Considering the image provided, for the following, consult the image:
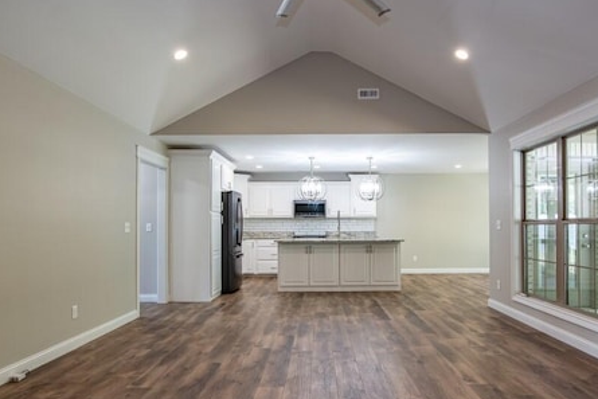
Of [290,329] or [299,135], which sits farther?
[299,135]

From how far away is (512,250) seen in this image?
496 centimetres

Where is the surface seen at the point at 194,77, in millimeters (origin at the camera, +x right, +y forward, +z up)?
(-1194, 4841, 1409)

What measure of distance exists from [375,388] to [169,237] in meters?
4.28

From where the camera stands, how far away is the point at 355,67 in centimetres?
551

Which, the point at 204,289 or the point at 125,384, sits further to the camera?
the point at 204,289

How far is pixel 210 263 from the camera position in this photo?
247 inches

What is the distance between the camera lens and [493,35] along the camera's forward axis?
3.64 m

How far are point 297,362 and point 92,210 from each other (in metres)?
2.58

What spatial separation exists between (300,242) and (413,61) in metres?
3.44

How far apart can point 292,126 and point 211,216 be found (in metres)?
1.93

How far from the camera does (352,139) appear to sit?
19.0 feet

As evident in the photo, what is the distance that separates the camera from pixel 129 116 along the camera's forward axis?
4.94 metres

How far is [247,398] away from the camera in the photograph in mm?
2726

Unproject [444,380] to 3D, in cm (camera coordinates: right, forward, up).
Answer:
(107, 291, -134)

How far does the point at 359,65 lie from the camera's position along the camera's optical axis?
5.48m

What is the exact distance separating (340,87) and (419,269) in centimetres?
553

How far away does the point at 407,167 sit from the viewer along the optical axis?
8680 millimetres

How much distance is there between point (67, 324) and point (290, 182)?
20.3ft

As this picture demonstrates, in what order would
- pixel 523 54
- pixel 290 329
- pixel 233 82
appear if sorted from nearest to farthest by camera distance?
pixel 523 54
pixel 290 329
pixel 233 82

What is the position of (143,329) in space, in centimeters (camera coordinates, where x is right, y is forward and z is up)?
(-173, 467, -146)

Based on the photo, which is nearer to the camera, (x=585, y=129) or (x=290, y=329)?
(x=585, y=129)

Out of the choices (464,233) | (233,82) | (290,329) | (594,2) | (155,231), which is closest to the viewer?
(594,2)
